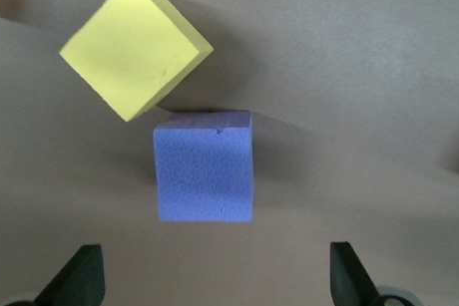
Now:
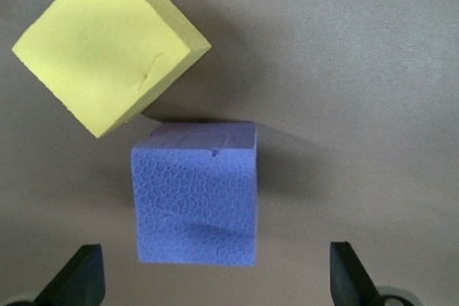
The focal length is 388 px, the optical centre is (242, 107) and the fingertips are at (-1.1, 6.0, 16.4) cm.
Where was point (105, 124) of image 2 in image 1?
[133, 110]
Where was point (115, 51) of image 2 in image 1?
[140, 53]
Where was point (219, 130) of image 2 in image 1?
[221, 116]
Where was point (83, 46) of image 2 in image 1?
[115, 49]
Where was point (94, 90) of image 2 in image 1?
[124, 83]
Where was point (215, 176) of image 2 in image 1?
[219, 149]
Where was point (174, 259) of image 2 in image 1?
[187, 217]
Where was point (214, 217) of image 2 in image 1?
[218, 183]
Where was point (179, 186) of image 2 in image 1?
[191, 158]
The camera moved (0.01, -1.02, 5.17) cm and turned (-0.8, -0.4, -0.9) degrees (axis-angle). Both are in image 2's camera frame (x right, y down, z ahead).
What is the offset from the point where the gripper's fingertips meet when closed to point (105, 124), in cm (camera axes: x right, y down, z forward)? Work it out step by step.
In image 1: (133, 110)
Lens distortion: small
With the camera's turn undone = (133, 110) rotated by (0.8, 0.4, 0.9) degrees = (136, 103)
Parallax in x = 136 - 105 = 31 px
Pixels from centre = 136 - 242 = -106 px
Depth = (focal length * move right - pixels from centre * move ahead) / parallax = (388 * 0.01 - (-106) * 5.17) / 31 = (3.88 - (-548.02)) / 31 = 551.9 / 31 = 17.8 cm
Right of the camera = (x - centre x) * depth / focal length = (105 - 242) * 17.8 / 388 = -6.3 cm
Down from the camera = (y - centre y) * depth / focal length = (124 - 107) * 17.8 / 388 = 0.8 cm
From the fingertips = (right, down, depth) - fingertips = (-6.3, 0.8, 17.8) - (-1.1, 6.0, 16.4) = (-5.2, -5.2, 1.4) cm
Between the fingers? no
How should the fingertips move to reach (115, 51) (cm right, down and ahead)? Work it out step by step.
In image 1: (140, 53)
Lens distortion: small
With the camera's turn undone = (140, 53) rotated by (0.8, 0.4, 0.9) degrees = (144, 46)
Parallax in x = 144 - 115 = 29 px
Pixels from centre = 144 - 242 = -98 px
Depth = (focal length * move right - pixels from centre * move ahead) / parallax = (388 * 0.01 - (-98) * 5.17) / 29 = (3.88 - (-506.66)) / 29 = 510.54 / 29 = 17.6 cm
Right of the camera = (x - centre x) * depth / focal length = (115 - 242) * 17.6 / 388 = -5.8 cm
Down from the camera = (y - centre y) * depth / focal length = (51 - 107) * 17.6 / 388 = -2.5 cm
From the fingertips = (right, down, depth) - fingertips = (-5.8, -2.5, 17.6) - (-1.1, 6.0, 16.4) = (-4.7, -8.5, 1.2) cm
Between the fingers? no
